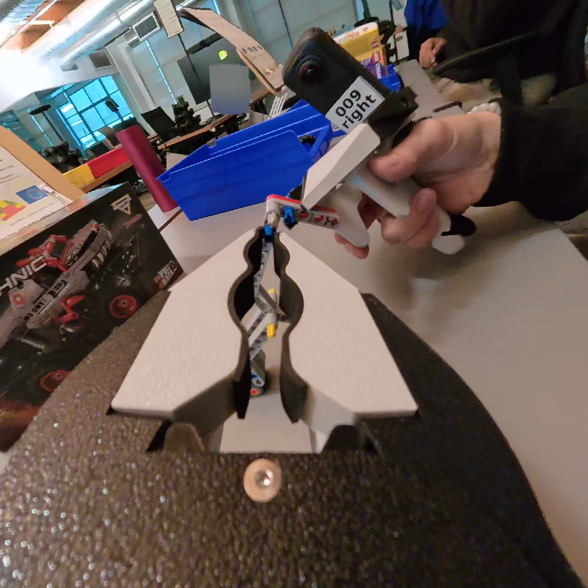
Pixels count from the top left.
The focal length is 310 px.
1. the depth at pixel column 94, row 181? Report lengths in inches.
69.3 in or so.
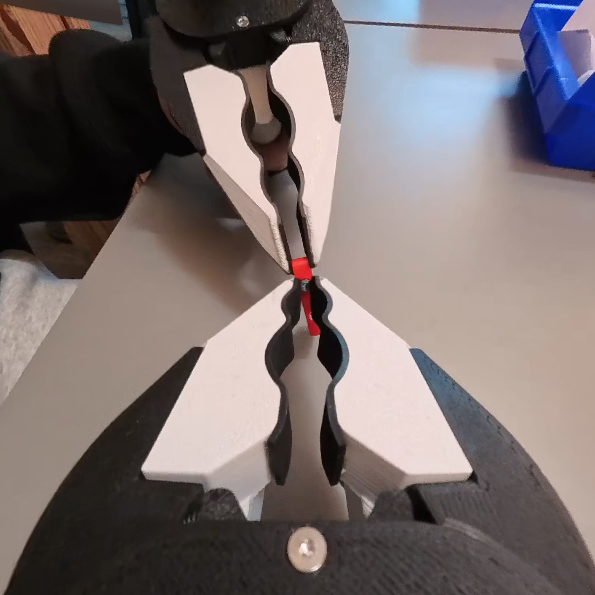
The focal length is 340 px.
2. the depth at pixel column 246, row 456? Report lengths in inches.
2.6 in or so.
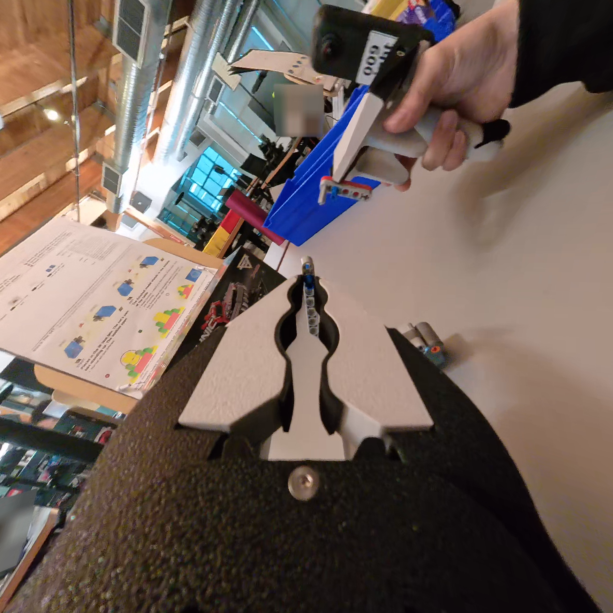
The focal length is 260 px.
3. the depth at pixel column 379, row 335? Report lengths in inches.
3.7 in or so.
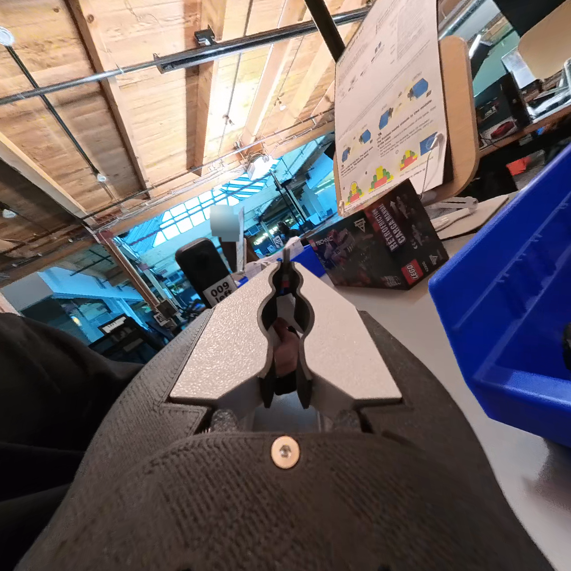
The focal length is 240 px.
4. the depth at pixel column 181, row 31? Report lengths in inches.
105.2 in or so.
